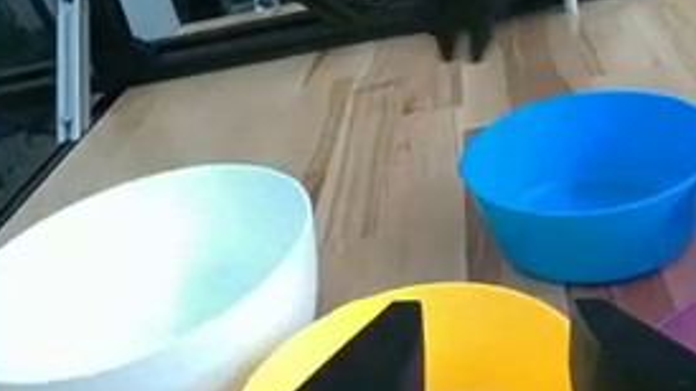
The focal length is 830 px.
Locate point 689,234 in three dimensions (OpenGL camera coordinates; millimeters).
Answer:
(150, -17, -348)

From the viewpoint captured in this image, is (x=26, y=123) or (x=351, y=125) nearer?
(x=351, y=125)

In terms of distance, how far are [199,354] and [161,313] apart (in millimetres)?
115

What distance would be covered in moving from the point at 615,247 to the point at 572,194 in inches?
3.69

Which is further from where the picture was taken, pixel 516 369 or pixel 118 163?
pixel 118 163

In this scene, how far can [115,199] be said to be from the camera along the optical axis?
42.1 cm

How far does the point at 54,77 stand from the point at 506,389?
592 mm

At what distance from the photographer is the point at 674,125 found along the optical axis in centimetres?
38.7

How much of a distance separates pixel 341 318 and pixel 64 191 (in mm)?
353

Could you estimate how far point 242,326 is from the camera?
12.39 inches

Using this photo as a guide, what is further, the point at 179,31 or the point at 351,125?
the point at 179,31

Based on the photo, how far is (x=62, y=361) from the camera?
385 millimetres

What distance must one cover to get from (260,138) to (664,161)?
0.30 metres

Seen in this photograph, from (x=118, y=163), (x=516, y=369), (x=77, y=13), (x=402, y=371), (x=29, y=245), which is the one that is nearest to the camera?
(x=402, y=371)

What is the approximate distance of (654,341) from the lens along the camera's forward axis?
8.7 centimetres

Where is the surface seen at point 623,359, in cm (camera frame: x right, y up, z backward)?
(2.9, -1.7, -8.4)

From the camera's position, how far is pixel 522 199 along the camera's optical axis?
1.376ft

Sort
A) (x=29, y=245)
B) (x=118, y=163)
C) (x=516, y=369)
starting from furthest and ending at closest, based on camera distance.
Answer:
(x=118, y=163) → (x=29, y=245) → (x=516, y=369)

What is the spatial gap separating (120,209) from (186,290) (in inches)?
2.04

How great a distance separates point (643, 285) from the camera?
0.35 meters

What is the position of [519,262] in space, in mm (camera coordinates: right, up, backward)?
(79, -31, -374)

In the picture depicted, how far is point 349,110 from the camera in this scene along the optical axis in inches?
23.86

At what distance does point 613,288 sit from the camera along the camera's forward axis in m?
0.35
